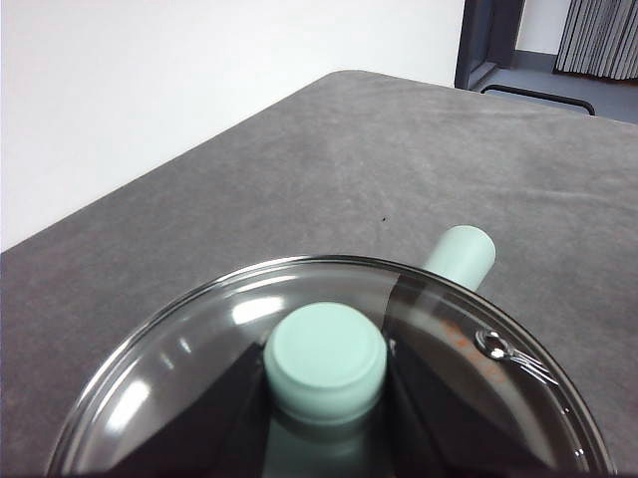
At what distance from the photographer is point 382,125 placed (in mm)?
636

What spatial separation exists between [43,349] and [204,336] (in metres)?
0.239

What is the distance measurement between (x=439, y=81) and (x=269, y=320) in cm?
120.1

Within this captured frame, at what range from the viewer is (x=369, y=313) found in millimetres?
192

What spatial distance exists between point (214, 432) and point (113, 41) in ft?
1.633

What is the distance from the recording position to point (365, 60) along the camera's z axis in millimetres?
889

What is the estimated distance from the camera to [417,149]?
22.77 inches

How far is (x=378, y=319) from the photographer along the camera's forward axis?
18.9 centimetres

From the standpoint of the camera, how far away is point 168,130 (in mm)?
559

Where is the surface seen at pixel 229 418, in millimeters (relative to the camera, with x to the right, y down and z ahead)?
(-18, 33, 82)

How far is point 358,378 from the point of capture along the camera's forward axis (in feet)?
0.345

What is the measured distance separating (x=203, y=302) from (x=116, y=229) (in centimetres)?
32.3

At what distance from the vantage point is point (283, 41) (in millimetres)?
678

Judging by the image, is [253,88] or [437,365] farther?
[253,88]

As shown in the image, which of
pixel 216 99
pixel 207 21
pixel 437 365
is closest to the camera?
pixel 437 365

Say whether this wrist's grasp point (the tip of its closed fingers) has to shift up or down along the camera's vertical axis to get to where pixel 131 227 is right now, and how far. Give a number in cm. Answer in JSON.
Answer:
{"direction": "up", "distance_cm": 4.2}

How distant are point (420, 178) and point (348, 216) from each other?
0.365 feet

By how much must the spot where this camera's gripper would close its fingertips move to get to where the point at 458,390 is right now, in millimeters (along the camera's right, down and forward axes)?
(46, 24, 39)

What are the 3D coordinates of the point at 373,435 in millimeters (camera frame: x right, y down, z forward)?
(11, 48, 110)

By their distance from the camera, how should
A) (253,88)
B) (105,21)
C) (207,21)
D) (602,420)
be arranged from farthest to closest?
(253,88), (207,21), (105,21), (602,420)

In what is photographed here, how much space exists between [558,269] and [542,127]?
290mm

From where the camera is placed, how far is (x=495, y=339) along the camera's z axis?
0.169 m

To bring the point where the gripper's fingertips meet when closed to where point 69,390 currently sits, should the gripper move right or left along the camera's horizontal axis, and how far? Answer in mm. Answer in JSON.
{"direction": "left", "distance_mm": 181}

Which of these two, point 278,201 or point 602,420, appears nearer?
point 602,420

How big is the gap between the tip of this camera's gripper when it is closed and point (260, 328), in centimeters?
7.7

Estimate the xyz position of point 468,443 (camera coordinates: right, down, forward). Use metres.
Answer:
(0.022, 0.033, 0.072)

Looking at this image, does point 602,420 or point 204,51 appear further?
point 204,51
